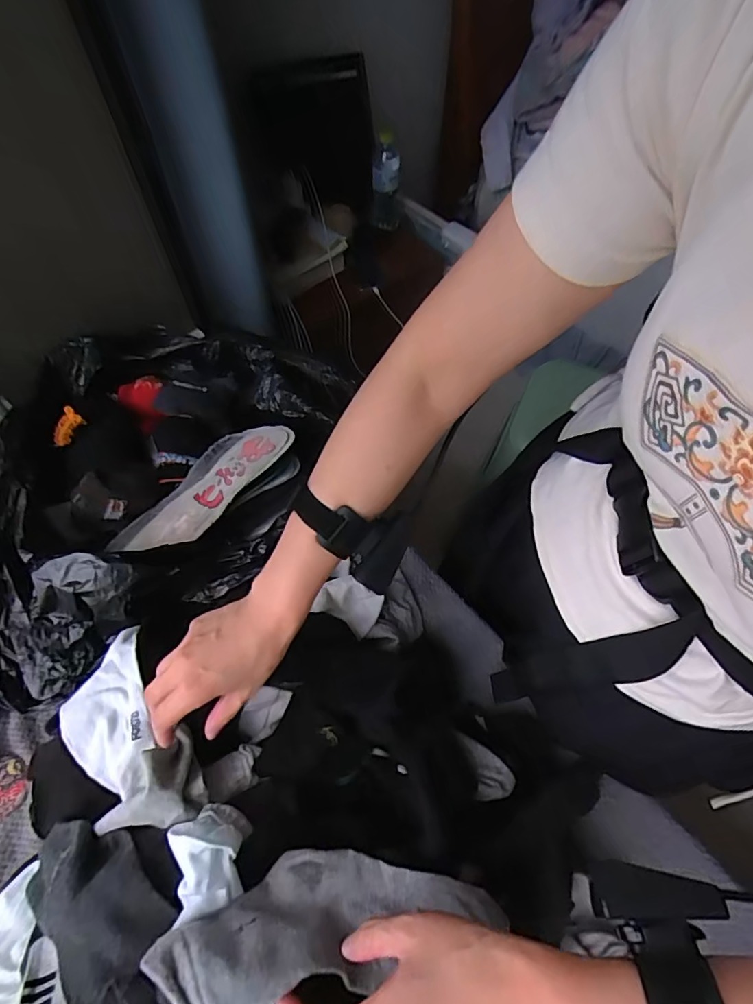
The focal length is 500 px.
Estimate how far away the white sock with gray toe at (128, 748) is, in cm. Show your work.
Opposite edges: (119, 634), (189, 819)
Real size ≈ 17.5 cm
Apparent size = √((189 - 119)² + (819 - 634)²) = 198 px
Distance = focal length · real size / apparent size = 500 · 17.5 / 198 = 44.2 cm
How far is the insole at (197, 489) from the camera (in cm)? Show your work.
Opposite edges: (106, 552), (292, 431)
Real size ≈ 26.8 cm
Apparent size = √((292 - 106)² + (552 - 431)²) = 222 px
Distance = focal length · real size / apparent size = 500 · 26.8 / 222 = 60.4 cm
